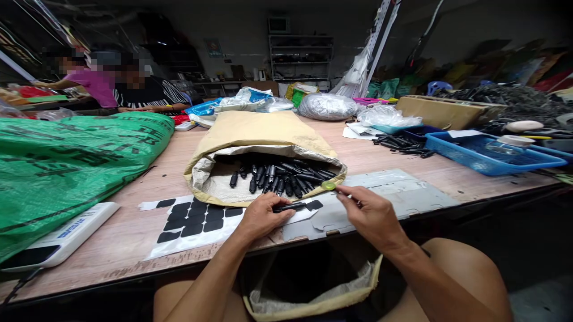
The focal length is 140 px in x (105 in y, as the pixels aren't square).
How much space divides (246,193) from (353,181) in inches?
12.13

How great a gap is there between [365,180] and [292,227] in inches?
10.89

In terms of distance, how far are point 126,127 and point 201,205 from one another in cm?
57.3

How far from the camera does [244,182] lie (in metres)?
0.42

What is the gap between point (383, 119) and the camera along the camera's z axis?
26.89 inches

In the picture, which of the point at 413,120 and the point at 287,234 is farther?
the point at 413,120

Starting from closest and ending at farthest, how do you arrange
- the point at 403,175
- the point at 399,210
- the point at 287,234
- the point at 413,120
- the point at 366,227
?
the point at 366,227
the point at 287,234
the point at 399,210
the point at 403,175
the point at 413,120

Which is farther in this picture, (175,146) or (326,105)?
(326,105)

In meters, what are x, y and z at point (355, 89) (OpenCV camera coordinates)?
(0.601, -0.841, 1.244)

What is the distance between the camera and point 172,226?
0.998 ft

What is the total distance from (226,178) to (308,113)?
0.77 metres

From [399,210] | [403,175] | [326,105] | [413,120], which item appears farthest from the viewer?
[326,105]

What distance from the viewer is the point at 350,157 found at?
0.54 m

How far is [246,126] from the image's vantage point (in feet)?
1.84

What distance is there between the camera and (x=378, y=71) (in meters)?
3.57

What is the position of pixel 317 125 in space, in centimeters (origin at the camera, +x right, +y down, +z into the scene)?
(18.5, -29.0, 87.0)

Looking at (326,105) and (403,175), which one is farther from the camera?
(326,105)

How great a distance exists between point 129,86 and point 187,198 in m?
1.29

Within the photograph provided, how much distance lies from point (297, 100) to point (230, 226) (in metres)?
1.29

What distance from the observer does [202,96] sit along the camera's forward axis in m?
3.23

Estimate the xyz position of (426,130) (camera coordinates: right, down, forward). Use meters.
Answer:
(0.680, -0.196, 0.682)

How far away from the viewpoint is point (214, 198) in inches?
13.27

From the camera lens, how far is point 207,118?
0.78 meters
